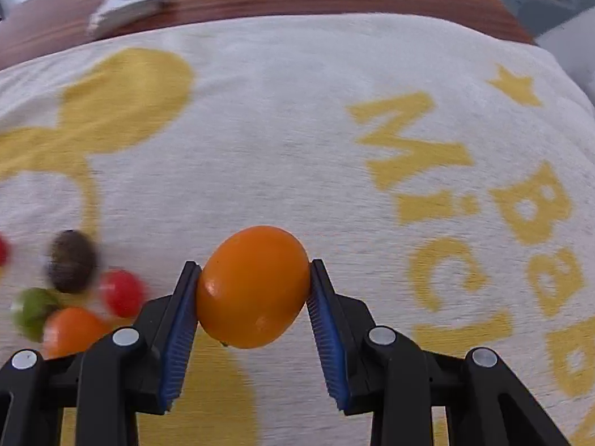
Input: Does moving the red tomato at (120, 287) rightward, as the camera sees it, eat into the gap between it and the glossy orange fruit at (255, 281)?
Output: Yes
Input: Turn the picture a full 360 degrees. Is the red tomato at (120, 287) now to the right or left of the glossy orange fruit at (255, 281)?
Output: Left
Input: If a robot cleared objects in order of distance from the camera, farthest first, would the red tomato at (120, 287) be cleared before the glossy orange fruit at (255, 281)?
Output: Yes
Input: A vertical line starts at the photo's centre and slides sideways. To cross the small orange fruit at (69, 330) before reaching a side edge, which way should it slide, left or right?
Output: Left
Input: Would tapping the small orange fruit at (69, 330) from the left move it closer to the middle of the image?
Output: Yes
